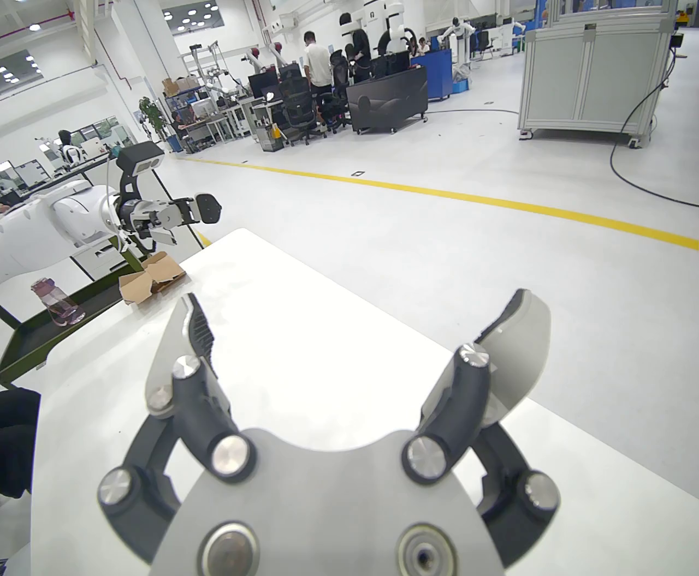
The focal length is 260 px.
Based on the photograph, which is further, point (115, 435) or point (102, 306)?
point (102, 306)

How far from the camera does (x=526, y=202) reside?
162.9cm

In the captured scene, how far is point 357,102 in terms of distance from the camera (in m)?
3.178

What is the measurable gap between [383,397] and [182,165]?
4101mm

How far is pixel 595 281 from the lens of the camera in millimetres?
1069

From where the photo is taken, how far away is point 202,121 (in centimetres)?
325.5

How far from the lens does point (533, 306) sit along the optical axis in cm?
8.4

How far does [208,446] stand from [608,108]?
9.452ft

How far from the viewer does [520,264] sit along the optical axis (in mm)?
1251

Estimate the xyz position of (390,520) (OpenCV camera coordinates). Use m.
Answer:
(0.009, 0.049, 0.048)

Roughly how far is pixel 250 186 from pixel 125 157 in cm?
239.4

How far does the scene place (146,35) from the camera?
3179 mm

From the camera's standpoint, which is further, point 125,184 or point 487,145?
point 487,145

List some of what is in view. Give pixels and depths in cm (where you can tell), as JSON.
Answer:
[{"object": "dark green tray", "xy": [49, 332]}, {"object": "carton", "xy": [148, 277], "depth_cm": 61.9}, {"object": "purple bottle", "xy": [54, 302]}]

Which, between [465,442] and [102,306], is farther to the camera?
[102,306]

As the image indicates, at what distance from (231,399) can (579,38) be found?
2.854 meters

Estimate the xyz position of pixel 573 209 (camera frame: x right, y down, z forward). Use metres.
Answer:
(1.358, -0.376, 1.474)

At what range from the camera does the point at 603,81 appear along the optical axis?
1658 mm
